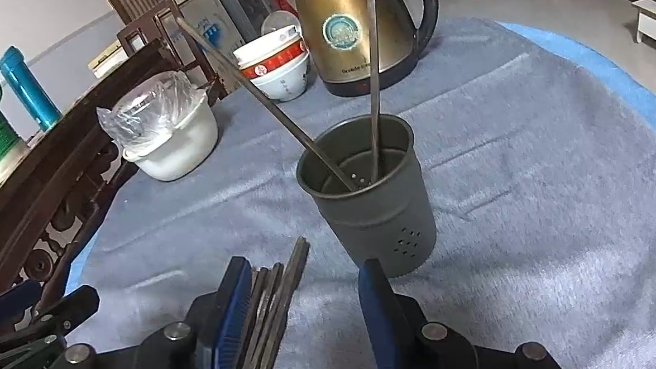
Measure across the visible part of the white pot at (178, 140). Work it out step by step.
Physical span ≈ 15.1 cm
Edges: (141, 170), (217, 123)
Span in pixels = √((217 − 141)² + (170 − 123)²) = 89 px
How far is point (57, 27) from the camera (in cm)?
157.6
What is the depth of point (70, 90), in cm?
162.5
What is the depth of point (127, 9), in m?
2.228
